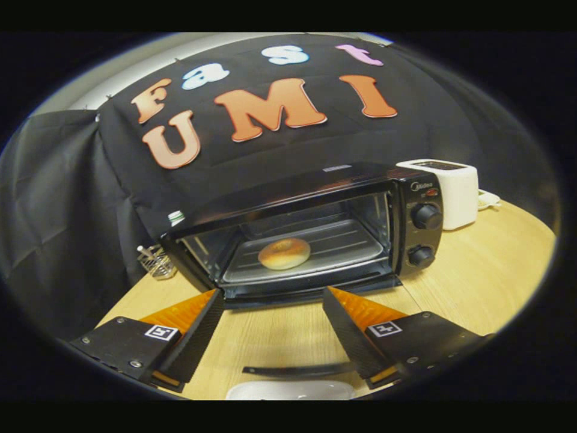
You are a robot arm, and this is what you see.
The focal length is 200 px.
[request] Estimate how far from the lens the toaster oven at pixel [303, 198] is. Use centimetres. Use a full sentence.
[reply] From the lens, the toaster oven at pixel [303, 198] is about 20 centimetres away.
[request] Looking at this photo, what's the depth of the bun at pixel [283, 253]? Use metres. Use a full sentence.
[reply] The distance between the lens and the bun at pixel [283, 253] is 0.26 metres.
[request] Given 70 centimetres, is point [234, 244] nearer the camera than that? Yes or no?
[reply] Yes
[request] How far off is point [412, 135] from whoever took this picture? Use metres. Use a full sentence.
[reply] The range from the camera to point [412, 135] is 0.61 metres.
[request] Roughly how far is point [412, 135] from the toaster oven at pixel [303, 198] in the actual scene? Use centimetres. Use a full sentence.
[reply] The distance separating point [412, 135] and the toaster oven at pixel [303, 198] is roughly 74 centimetres.
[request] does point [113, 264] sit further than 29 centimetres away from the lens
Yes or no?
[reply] Yes
